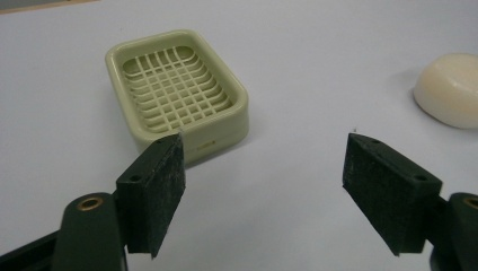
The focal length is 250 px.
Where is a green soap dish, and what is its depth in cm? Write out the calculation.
Location: (176, 92)
Endpoints: (124, 116), (232, 74)
Apparent size = sqrt((232 - 124)^2 + (116 - 74)^2) = 116 px
True size: about 8.3 cm
Depth = focal length * true size / apparent size = 250 * 8.3 / 116 = 17.9 cm
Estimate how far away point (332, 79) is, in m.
0.238
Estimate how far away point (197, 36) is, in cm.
22.2
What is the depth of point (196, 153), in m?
0.171
